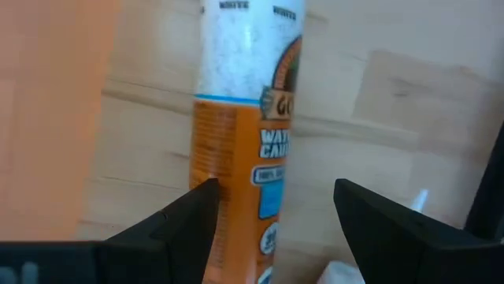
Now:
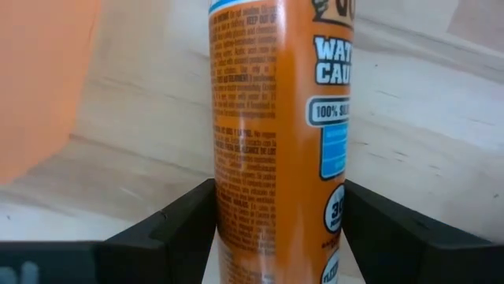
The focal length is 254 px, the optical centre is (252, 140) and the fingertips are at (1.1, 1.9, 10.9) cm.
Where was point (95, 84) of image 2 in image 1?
[96, 182]
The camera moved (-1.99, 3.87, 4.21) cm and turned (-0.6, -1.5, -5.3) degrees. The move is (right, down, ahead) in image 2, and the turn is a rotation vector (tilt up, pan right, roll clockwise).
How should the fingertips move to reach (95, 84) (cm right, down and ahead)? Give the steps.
In image 1: (96, 182)
Lens distortion: small
Without the rotation = (96, 182) rotated by (0.6, 1.5, 5.3) degrees = (102, 165)
Parallax in y = 165 − 84 = 81 px
Pixels from centre = 165 − 140 = 25 px
Depth = (focal length × move down − pixels from centre × move ahead) / parallax = (254 × 3.87 − 25 × 4.21) / 81 = (982.98 − 105.25) / 81 = 877.73 / 81 = 10.8 cm
Right of the camera = (x − centre x) × depth / focal length = (95 − 252) × 10.8 / 254 = -6.7 cm
Down from the camera = (y − centre y) × depth / focal length = (84 − 140) × 10.8 / 254 = -2.4 cm
Offset = (right, down, depth) − fingertips = (-6.7, -2.4, 10.8) − (1.1, 1.9, 10.9) = (-7.8, -4.3, -0.1) cm
Would the fingertips close on that exact spot? no
